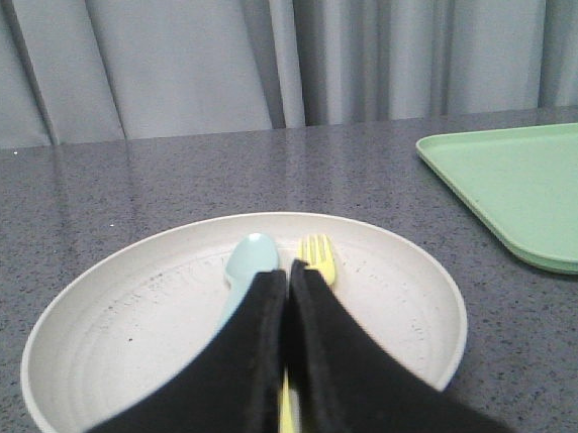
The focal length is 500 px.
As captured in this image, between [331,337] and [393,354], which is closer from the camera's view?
[331,337]

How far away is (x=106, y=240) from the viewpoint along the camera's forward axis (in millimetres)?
381

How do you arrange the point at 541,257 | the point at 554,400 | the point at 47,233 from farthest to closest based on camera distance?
the point at 47,233 → the point at 541,257 → the point at 554,400

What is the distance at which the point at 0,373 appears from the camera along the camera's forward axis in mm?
254

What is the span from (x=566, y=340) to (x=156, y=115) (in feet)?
1.730

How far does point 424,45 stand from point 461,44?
0.162 ft

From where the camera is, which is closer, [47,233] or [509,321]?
[509,321]

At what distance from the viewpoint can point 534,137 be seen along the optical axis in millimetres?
526

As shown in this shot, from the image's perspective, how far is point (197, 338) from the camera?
26.4 cm

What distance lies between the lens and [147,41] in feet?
1.931

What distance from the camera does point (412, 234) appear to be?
356mm

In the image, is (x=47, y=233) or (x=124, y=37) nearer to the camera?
(x=47, y=233)

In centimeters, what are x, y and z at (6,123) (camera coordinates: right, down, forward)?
(-35.3, -11.7, 62.2)

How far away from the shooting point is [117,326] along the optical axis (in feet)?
0.888

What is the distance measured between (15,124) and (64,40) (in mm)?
130

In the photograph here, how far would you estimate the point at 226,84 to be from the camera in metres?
0.616

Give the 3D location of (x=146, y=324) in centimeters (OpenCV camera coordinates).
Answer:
(-7.8, 5.8, 27.5)

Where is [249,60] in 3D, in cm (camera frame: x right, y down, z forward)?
(-4.9, -19.2, 60.2)

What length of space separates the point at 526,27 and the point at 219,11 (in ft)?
1.202

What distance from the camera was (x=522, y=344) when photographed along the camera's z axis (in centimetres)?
24.6

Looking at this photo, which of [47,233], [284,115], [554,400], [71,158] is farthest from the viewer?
[284,115]

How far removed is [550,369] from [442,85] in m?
0.488

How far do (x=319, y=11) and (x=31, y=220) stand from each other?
389 millimetres
